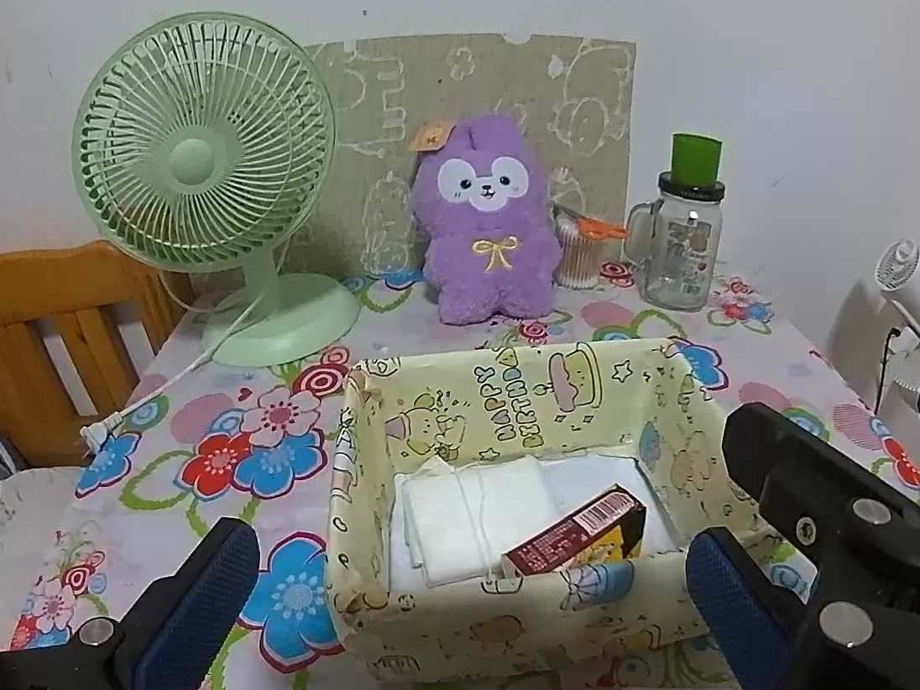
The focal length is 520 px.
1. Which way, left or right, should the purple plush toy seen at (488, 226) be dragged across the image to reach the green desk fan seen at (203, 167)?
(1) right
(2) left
2
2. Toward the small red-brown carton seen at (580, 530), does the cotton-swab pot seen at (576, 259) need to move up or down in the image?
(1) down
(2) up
1
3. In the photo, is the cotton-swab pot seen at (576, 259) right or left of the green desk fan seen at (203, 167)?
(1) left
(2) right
2
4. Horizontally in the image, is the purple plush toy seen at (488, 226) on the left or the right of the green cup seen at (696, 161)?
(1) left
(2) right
1
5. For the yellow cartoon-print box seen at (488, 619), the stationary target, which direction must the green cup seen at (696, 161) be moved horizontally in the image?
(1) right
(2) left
2
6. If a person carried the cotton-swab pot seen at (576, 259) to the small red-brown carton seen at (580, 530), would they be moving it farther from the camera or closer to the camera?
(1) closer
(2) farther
1
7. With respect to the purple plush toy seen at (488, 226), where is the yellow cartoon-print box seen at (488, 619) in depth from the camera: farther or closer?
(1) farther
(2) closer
2
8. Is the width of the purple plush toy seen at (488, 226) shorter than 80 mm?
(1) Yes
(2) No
2
